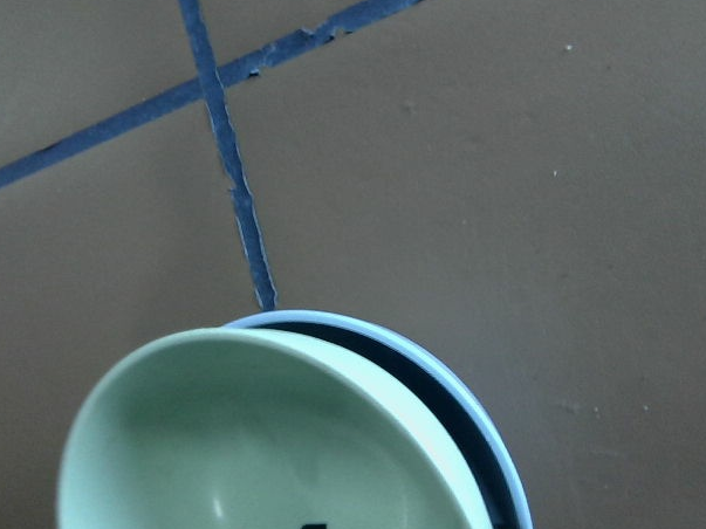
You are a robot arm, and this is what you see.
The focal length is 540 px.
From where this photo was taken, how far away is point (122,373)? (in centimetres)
About 18.4 centimetres.

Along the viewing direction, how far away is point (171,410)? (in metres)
It's about 0.191 metres away.

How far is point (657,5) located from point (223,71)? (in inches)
About 6.7 inches apart.

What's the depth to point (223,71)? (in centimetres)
I'd say 23.8 centimetres.

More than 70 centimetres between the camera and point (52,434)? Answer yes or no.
No

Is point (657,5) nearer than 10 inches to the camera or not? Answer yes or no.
Yes

